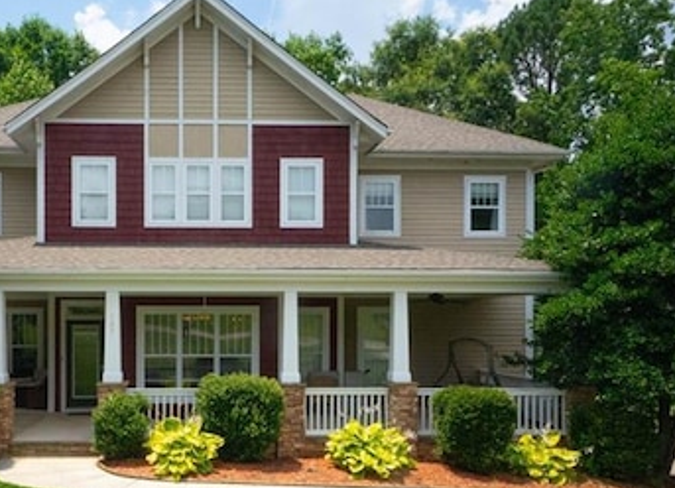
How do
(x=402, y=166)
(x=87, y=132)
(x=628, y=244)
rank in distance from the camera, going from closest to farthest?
(x=628, y=244), (x=87, y=132), (x=402, y=166)

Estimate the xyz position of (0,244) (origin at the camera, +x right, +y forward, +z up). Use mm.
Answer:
(-7177, 11881, -6)

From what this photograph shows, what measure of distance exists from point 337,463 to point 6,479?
5.33 meters

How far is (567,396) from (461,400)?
7.81ft

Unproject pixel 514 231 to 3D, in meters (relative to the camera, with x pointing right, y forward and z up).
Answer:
(4.57, 16.13, 0.24)

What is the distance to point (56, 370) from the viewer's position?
13537mm

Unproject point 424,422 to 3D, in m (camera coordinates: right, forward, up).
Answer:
(1.68, 11.31, -3.50)

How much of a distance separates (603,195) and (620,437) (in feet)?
13.6

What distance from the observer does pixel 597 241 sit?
10294 millimetres

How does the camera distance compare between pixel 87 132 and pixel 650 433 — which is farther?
pixel 87 132

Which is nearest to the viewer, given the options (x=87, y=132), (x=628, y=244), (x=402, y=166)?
(x=628, y=244)

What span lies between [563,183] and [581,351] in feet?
10.5

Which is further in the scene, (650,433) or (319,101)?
(319,101)

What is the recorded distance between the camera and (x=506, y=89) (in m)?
38.2

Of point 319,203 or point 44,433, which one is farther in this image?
point 319,203

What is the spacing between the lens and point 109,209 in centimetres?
1271

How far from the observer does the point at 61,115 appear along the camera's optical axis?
12834 mm

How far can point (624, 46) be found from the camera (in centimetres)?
3022

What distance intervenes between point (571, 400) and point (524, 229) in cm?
604

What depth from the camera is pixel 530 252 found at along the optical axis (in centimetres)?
1171

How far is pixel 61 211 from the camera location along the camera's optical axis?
494 inches

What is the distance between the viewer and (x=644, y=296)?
31.6 feet

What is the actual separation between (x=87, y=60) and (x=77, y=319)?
27030 millimetres
